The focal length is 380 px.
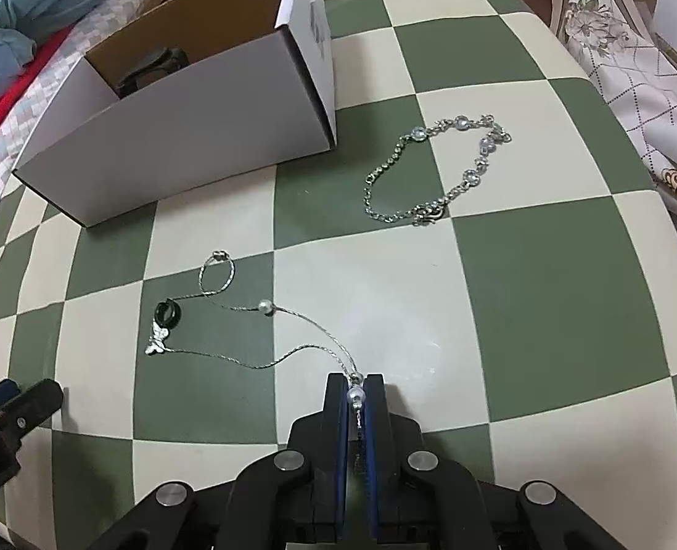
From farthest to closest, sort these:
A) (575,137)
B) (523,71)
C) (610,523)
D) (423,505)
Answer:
(523,71)
(575,137)
(610,523)
(423,505)

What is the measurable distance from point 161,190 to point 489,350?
18.3 cm

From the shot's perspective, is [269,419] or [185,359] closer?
[269,419]

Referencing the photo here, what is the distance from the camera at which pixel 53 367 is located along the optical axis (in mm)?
179

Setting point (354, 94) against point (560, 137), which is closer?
point (560, 137)

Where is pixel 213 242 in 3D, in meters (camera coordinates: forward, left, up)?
(0.176, 0.060, 0.016)

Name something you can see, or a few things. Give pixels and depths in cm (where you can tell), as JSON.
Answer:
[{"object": "butterfly pendant", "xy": [157, 344], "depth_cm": 16.2}, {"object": "silver bracelet", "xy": [438, 172]}, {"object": "open white cardboard box", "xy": [185, 141], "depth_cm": 16.4}, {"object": "thin silver necklace", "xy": [296, 348]}]

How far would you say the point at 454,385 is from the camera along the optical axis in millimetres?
122

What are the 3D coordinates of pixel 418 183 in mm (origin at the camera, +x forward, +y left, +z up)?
(159, -34, 40)

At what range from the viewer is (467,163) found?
0.157 m

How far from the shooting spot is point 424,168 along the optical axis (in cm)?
16.1

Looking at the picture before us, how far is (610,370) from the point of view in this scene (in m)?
0.107

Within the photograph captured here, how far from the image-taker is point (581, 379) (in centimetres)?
11.0

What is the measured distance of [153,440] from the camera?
14.4 cm

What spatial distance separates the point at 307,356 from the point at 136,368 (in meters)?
0.089

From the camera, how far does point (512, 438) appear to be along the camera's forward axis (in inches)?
4.30

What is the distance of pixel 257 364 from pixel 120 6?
2.980 ft

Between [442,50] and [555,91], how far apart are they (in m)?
0.072
